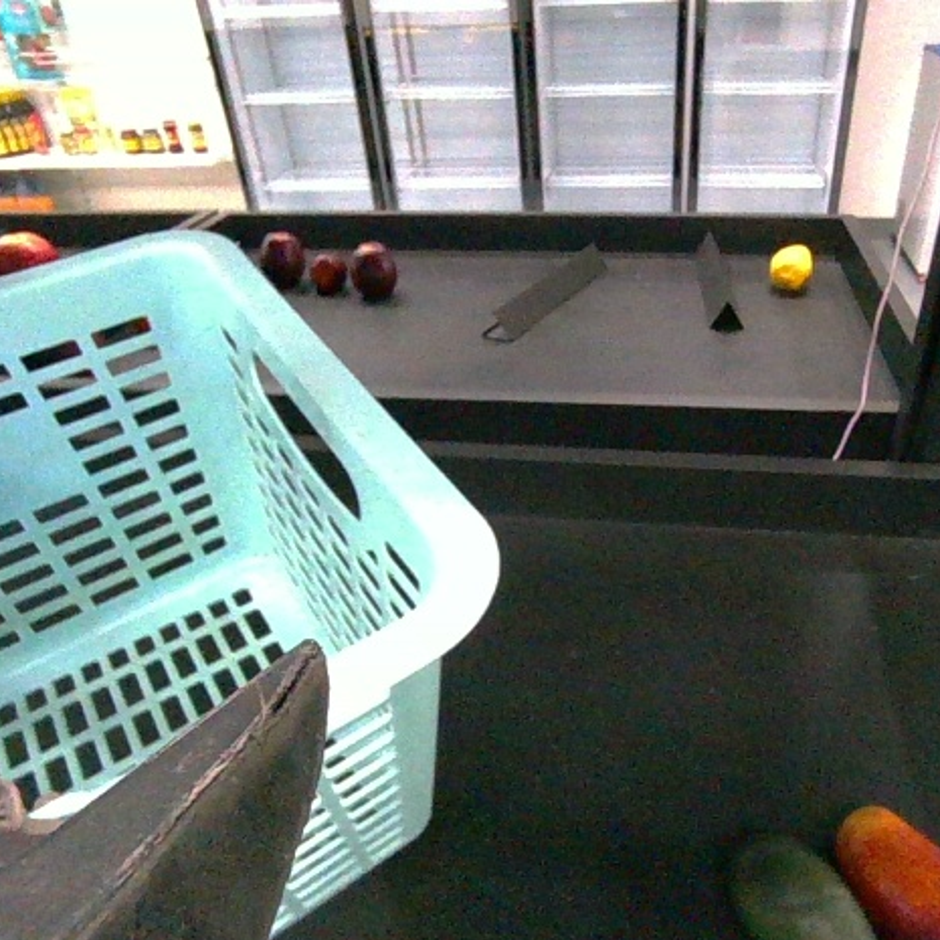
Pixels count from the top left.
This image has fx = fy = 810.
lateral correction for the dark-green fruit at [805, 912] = 110 millimeters to the right.
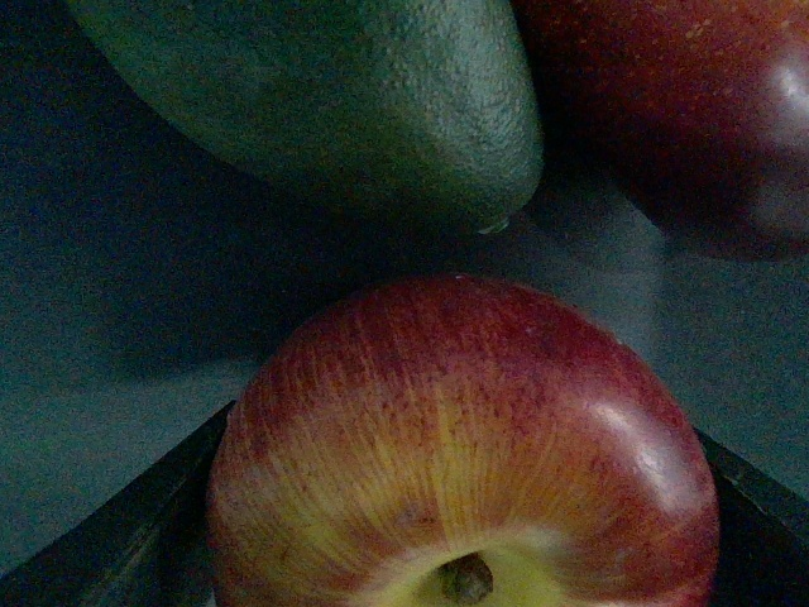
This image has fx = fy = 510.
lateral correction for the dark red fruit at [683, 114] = 35 millimeters to the right.
